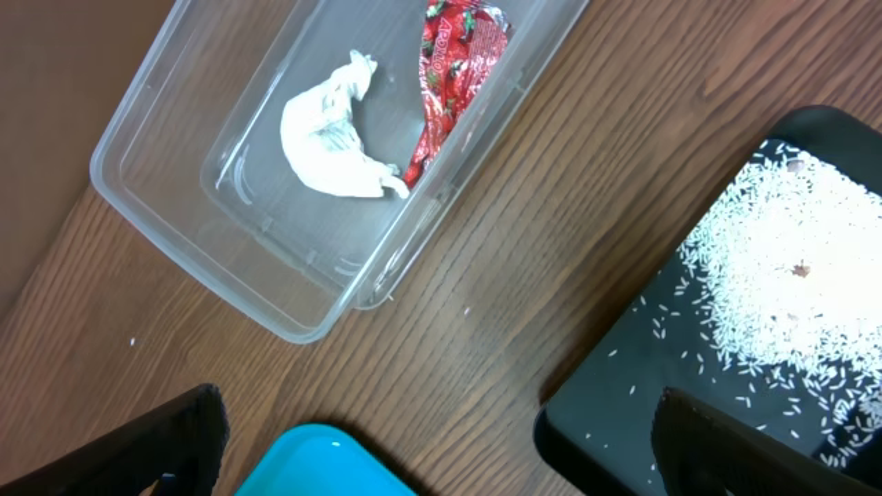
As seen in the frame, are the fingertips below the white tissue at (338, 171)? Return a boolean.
True

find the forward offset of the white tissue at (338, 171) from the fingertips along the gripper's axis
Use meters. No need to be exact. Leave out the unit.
0.23

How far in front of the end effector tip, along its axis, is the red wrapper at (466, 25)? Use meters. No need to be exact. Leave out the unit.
0.25

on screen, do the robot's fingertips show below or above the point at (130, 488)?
Above

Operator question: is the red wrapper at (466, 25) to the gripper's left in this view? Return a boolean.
False

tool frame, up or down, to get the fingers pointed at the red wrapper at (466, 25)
up

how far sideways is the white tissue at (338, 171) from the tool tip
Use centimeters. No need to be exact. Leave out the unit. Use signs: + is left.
7

